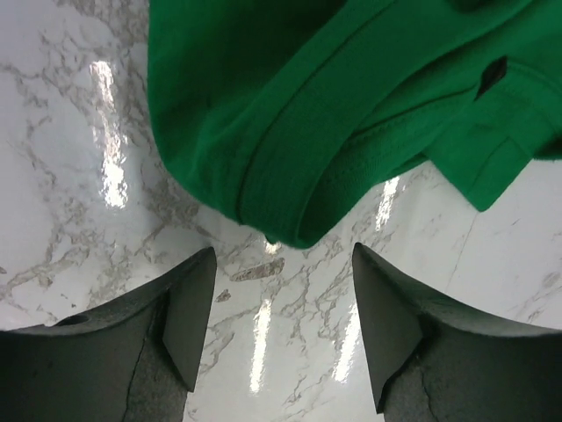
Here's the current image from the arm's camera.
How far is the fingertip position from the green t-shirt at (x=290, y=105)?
7.6 centimetres.
